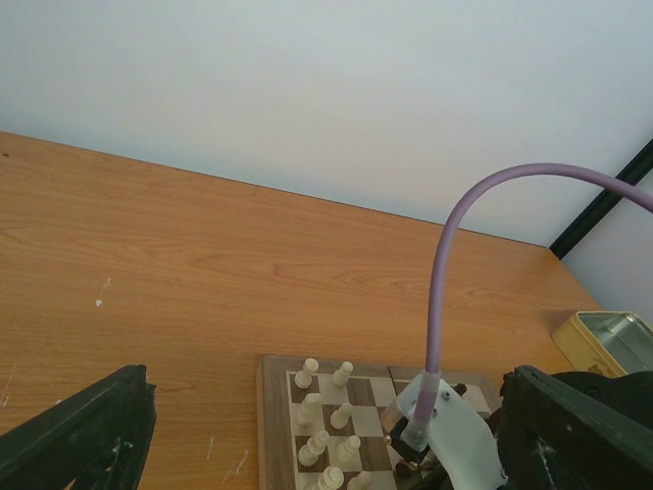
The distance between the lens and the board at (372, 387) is 41.9 centimetres.
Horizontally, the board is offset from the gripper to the right.
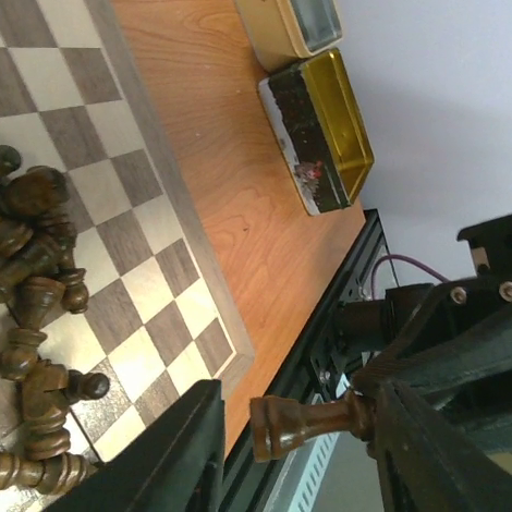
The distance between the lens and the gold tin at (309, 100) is 45.2 centimetres.
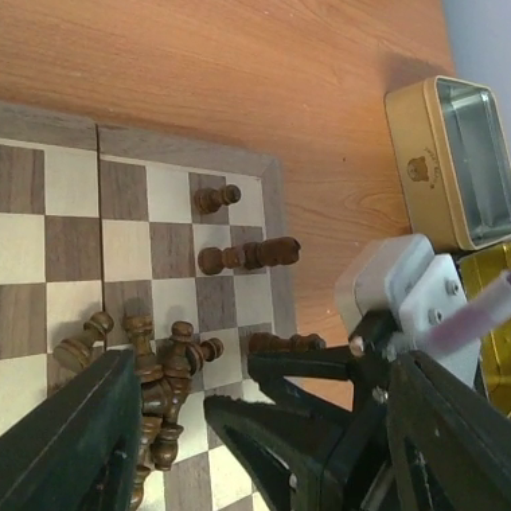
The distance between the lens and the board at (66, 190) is 25.0 centimetres.
